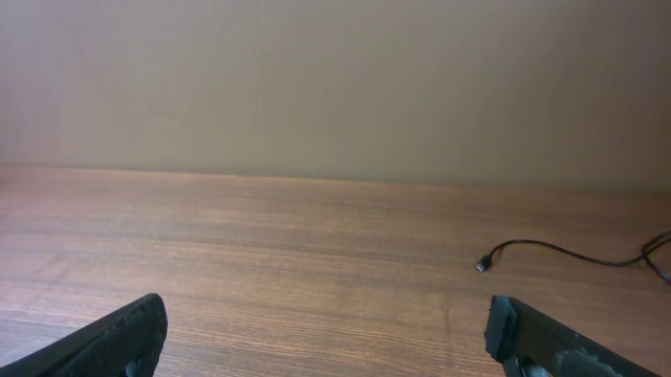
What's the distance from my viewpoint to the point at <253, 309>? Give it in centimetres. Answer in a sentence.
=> The z-distance from the camera to the point at <253, 309> is 35.0cm.
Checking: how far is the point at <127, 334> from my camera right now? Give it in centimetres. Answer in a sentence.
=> The point at <127, 334> lies at roughly 7.7cm from the camera.
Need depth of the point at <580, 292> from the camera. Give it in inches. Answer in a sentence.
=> From the viewpoint of this photo, the point at <580, 292> is 14.3in away.
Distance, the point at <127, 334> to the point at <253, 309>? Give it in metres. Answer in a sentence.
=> Between the point at <127, 334> and the point at <253, 309>, the distance is 0.291m.
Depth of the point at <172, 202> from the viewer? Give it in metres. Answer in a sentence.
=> Relative to the camera, the point at <172, 202> sits at a depth of 0.571m.
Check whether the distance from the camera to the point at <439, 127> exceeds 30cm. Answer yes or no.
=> Yes.
